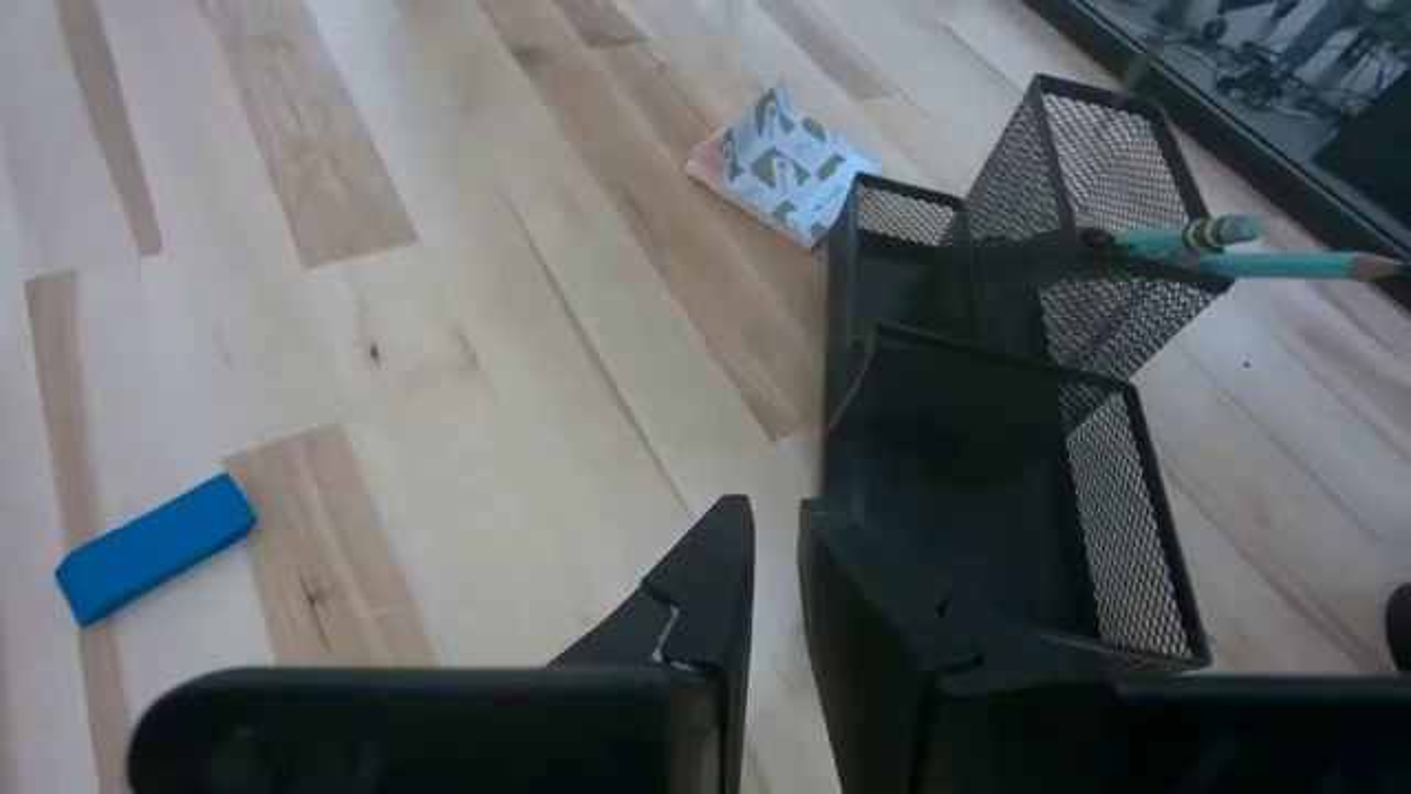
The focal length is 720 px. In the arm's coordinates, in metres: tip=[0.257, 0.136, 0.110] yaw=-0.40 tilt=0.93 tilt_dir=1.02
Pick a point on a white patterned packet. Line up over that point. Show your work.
White patterned packet: at (781, 153)
Spot straight below the gripper: (657, 686)
Error right in the picture ≈ 0.054 m
Error up in the picture ≈ 0.261 m
Picture right, in the arm's axes = (cos(yaw), sin(yaw)) = (cos(-0.40), sin(-0.40)) = (0.921, -0.389)
Picture up, in the arm's axes = (-sin(yaw), cos(yaw)) = (0.389, 0.921)
Move = error right * picture right + error up * picture up = 0.054 * (0.921, -0.389) + 0.261 * (0.389, 0.921) = (0.151, 0.219) m
Goal = tip + move = (0.257, 0.136) + (0.151, 0.219) = (0.408, 0.355) m
Length of the move = sqrt(0.151^2 + 0.219^2) = 0.266 m
Already lined up (within 0.02 m)? 0.266 >= 0.02, so no
